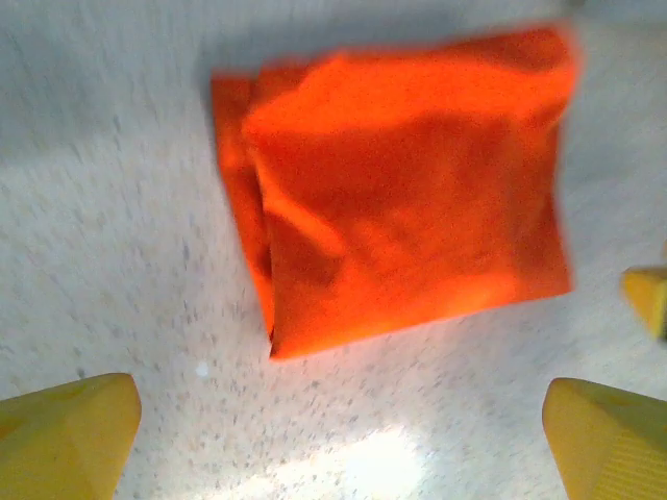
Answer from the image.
(1) How far is the spot at pixel 455,424 from me, looking through this camera?
Solution: Roughly 31 cm.
(2) The spot at pixel 419,44 — depth?
Solution: Roughly 31 cm.
(3) What depth would a depth sensor at the camera report for the spot at pixel 119,66?
Solution: Roughly 24 cm.
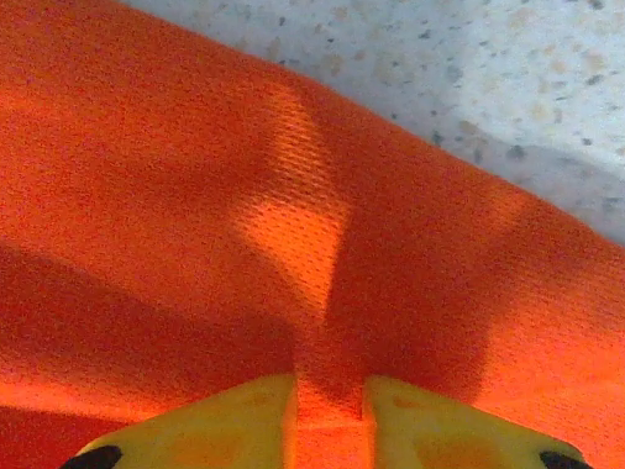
(4) How far is the spot at pixel 453,107 from me, looking through this camera?
Solution: Roughly 9 cm.
(5) The spot at pixel 587,73 — depth?
Solution: Roughly 9 cm.
(6) What depth would a depth sensor at the camera report for the spot at pixel 455,328?
Solution: Roughly 9 cm.
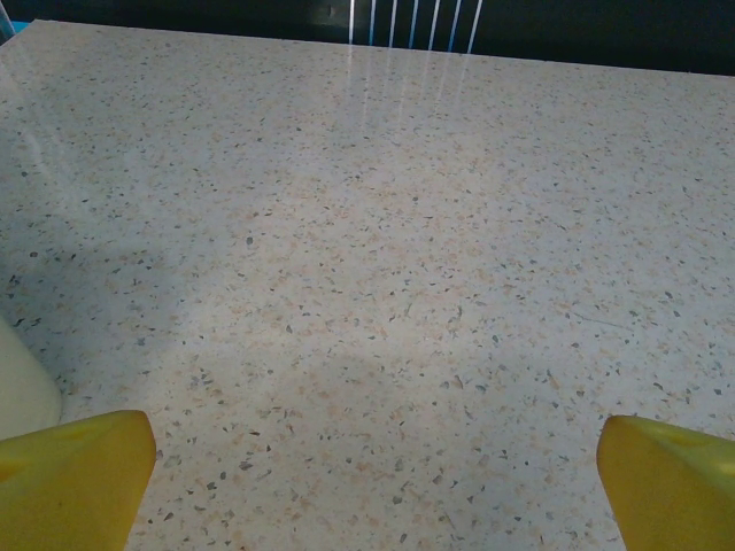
(7) How far is the spot at pixel 294,450 from me, looking through this camera?
Solution: Roughly 16 cm.
(8) The spot at pixel 436,22 — depth?
Solution: Roughly 40 cm.
(9) What depth would a depth sensor at the camera report for the spot at pixel 374,513?
Solution: Roughly 15 cm.
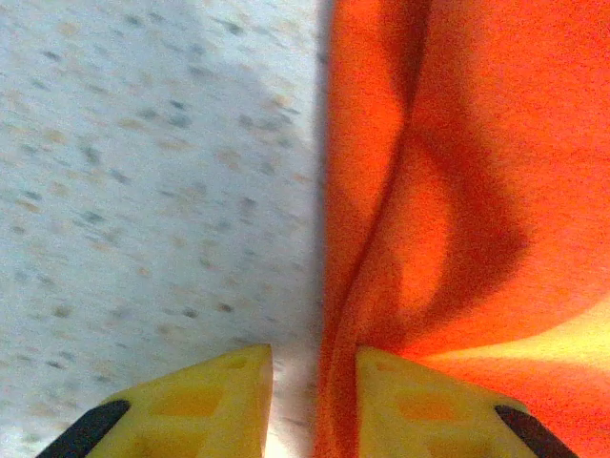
(10) How far is the spot at pixel 374,252 from me, looking through this camera?
Solution: Roughly 9 cm.
(11) The spot at pixel 411,258 — depth?
Solution: Roughly 9 cm.
(12) What depth would a depth sensor at the camera report for the spot at pixel 213,31?
Solution: Roughly 8 cm.
